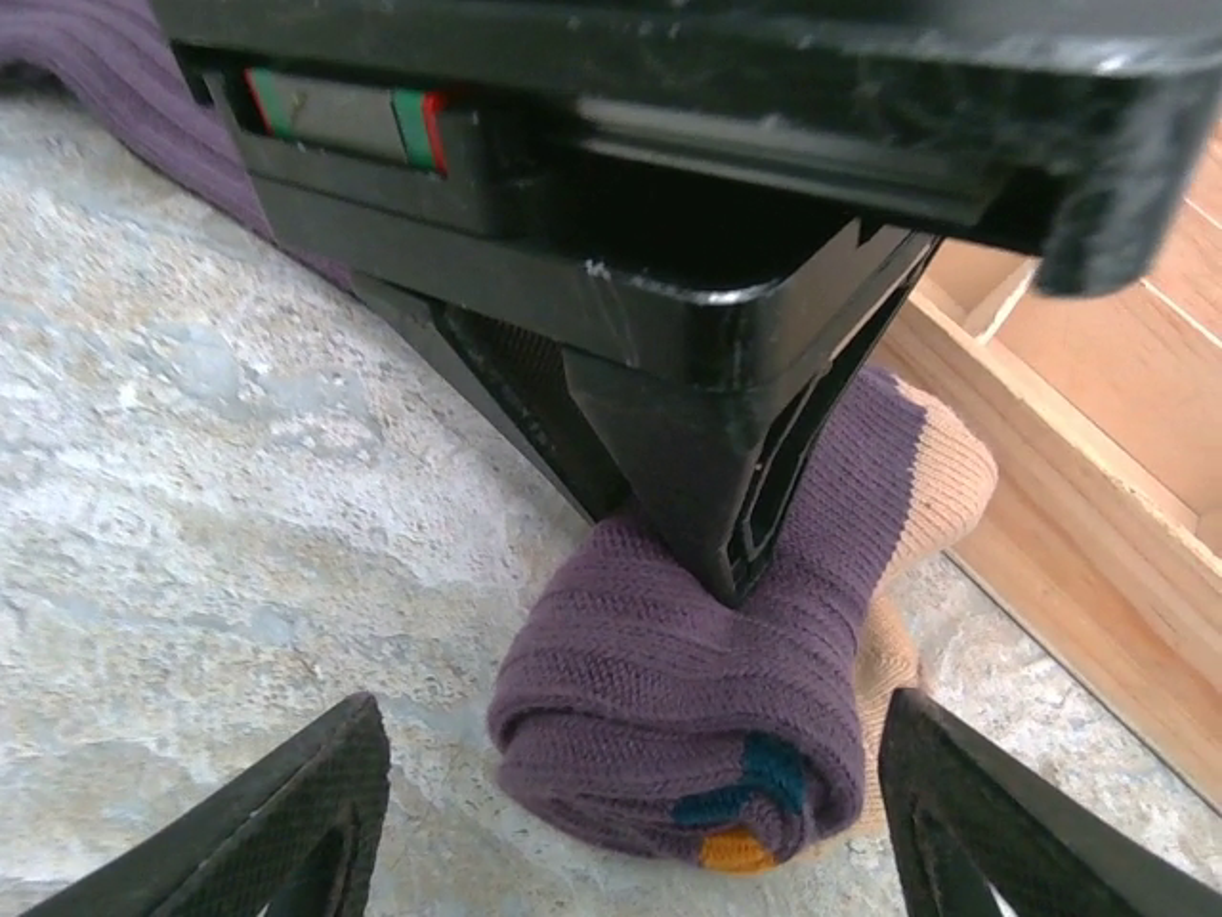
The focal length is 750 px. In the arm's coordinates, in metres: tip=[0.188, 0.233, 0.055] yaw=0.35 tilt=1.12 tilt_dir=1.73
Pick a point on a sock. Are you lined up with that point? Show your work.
Sock: pixel (104, 48)
Going straight down, the gripper lands at: (634, 732)
Error right in the image ≈ -0.123 m
Error up in the image ≈ 0.157 m
Image right, in the arm's axes = (cos(yaw), sin(yaw)) = (cos(0.35), sin(0.35)) = (0.939, 0.343)
Image up, in the arm's axes = (-sin(yaw), cos(yaw)) = (-0.343, 0.939)
Move = error right · image right + error up · image up = -0.123 · (0.939, 0.343) + 0.157 · (-0.343, 0.939) = (-0.169, 0.105) m
Target = tip + move = (0.188, 0.233) + (-0.169, 0.105) = (0.019, 0.338) m
Length of the move = √((-0.169)² + 0.105²) = 0.199 m
Lined up (within 0.02 m)? 0.199 ≥ 0.02, so no
